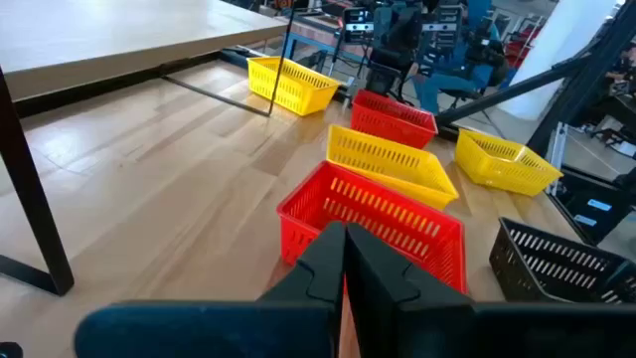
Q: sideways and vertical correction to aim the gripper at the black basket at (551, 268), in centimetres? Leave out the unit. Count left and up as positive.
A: (-25.2, -16.2)
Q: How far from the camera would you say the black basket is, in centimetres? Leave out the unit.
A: 36.4
